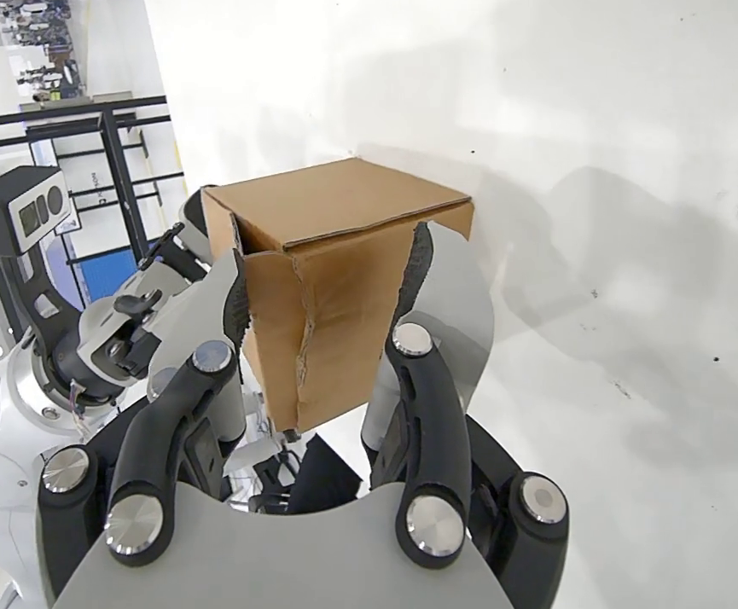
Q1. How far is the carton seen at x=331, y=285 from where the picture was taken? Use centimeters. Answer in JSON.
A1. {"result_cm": 13.9}

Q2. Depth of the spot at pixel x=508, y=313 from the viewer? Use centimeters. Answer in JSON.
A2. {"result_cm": 16.5}

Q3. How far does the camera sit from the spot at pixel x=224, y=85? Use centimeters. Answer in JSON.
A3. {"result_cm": 31.9}

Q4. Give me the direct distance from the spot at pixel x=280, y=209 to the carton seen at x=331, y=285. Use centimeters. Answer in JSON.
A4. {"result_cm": 3.6}

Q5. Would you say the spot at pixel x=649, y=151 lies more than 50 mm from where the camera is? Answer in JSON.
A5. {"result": true}

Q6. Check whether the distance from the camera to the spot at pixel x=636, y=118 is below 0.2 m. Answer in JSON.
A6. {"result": true}

